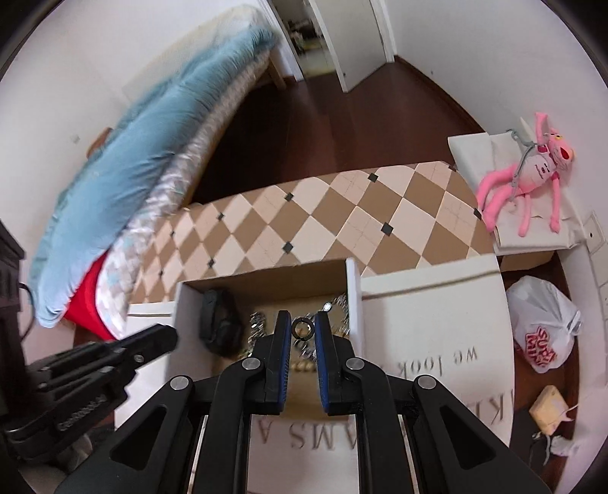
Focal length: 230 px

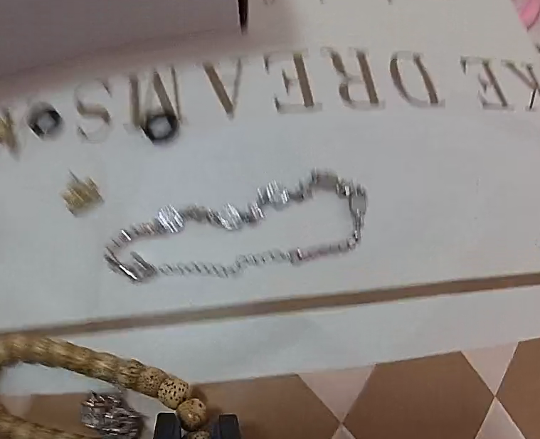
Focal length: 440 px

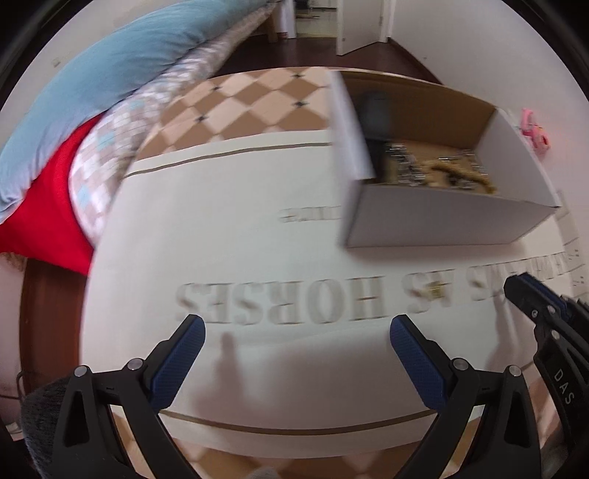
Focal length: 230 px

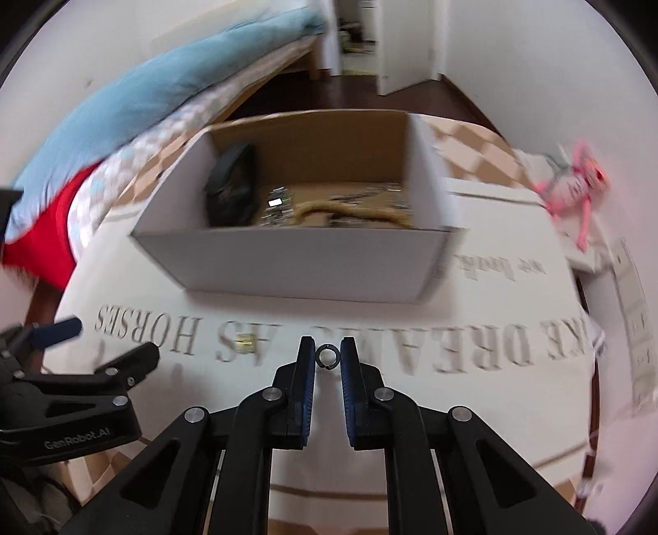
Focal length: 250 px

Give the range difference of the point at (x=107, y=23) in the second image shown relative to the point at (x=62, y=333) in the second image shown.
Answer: 2.5 cm.
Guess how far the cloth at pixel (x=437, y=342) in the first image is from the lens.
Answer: 18.3 cm.
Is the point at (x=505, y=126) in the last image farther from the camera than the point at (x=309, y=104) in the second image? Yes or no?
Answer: Yes.
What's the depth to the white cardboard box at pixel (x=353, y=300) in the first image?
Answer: 15.9 cm.
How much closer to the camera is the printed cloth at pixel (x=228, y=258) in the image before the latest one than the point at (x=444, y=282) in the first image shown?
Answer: 4.8 cm.
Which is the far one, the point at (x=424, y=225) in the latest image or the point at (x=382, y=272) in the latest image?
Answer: The point at (x=424, y=225) in the latest image.
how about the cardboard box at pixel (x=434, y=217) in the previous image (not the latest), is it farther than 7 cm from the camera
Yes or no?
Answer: Yes.
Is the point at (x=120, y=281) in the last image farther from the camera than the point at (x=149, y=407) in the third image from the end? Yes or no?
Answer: Yes.
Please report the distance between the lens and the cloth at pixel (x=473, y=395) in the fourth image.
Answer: 12.1 cm.
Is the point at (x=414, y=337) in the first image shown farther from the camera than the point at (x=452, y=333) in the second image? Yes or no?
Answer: Yes.
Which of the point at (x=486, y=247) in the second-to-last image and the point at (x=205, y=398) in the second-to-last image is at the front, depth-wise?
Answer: The point at (x=205, y=398) in the second-to-last image.
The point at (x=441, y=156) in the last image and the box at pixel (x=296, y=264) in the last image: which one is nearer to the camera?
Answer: The box at pixel (x=296, y=264) in the last image.
